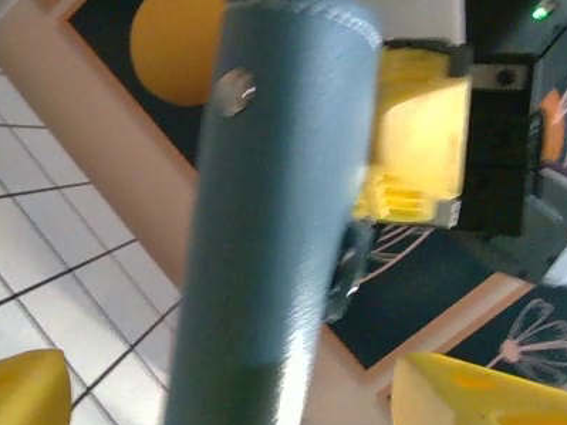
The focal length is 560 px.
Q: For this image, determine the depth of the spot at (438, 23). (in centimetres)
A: Around 20.5 centimetres.
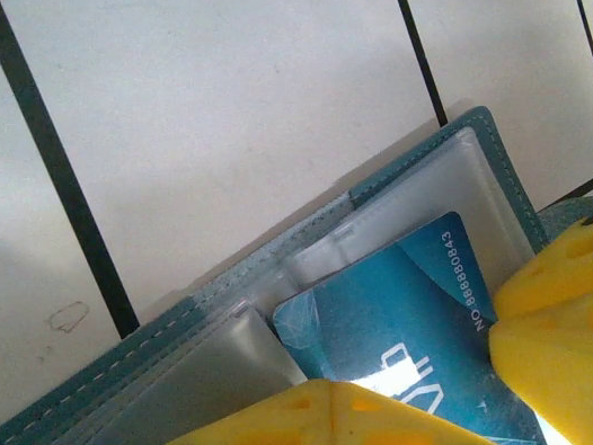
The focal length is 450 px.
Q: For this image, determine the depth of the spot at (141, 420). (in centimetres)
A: Around 8.1 centimetres.
